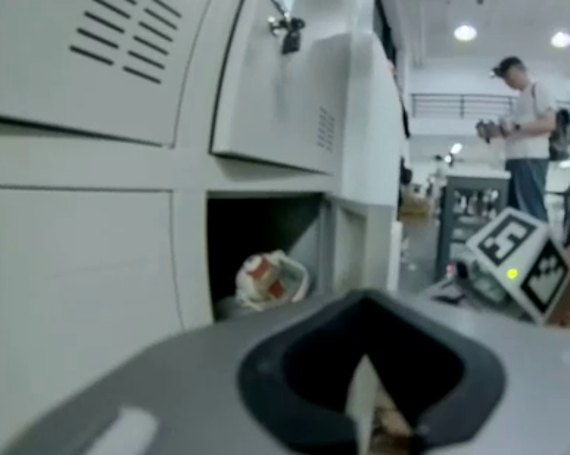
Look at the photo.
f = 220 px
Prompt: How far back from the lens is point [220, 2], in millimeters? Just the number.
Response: 134

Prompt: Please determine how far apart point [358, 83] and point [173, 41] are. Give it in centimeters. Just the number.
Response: 37.1

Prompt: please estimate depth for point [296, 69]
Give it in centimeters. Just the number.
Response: 22.2

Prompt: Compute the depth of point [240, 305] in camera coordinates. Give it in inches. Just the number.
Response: 15.7

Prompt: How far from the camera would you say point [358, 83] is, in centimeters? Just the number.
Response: 36.8

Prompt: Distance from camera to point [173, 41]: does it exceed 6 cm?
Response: Yes

